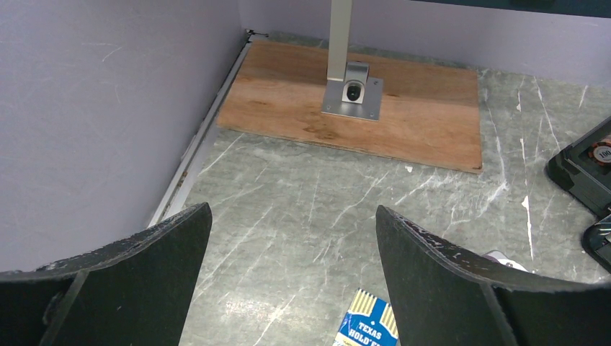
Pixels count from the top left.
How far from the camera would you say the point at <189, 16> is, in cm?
48.7 cm from the camera.

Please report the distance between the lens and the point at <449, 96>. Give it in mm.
Looks like 554 mm.

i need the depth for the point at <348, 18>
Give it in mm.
Around 417 mm.

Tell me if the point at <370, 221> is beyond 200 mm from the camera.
Yes

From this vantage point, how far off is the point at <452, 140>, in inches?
20.0 in.

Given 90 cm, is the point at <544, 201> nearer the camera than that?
Yes

